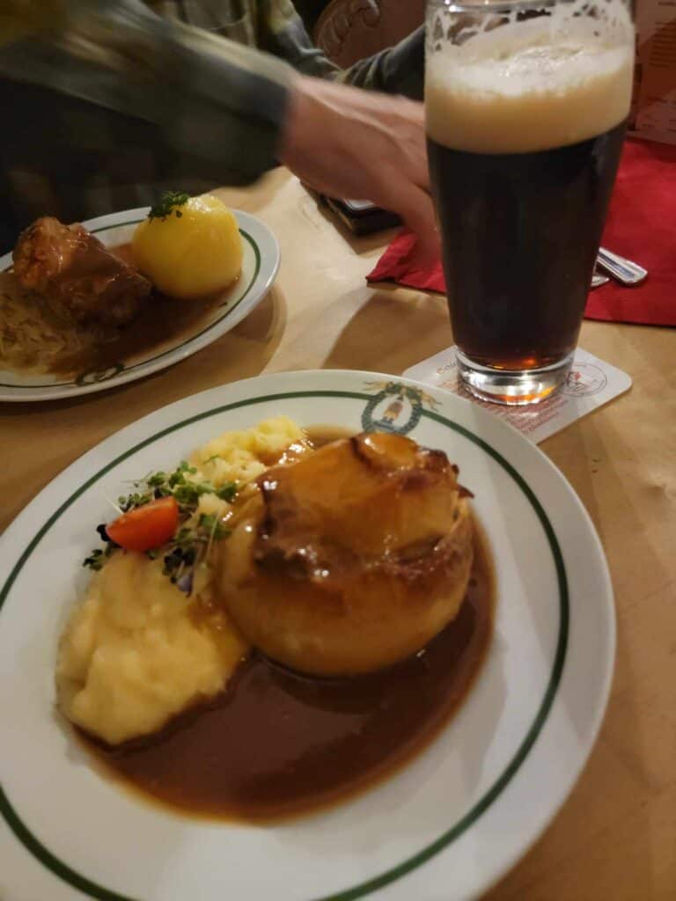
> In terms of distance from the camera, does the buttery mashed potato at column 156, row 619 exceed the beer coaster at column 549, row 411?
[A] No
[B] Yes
[A]
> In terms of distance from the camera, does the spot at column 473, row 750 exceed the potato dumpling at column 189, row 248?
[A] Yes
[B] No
[B]
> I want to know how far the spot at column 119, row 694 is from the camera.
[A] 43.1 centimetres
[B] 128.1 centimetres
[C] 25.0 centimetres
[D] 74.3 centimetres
[A]
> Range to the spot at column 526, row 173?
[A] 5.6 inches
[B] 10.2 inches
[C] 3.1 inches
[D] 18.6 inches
[D]
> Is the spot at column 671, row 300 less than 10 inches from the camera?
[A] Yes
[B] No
[B]
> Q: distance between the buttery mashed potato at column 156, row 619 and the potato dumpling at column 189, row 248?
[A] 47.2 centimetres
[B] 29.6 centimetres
[B]
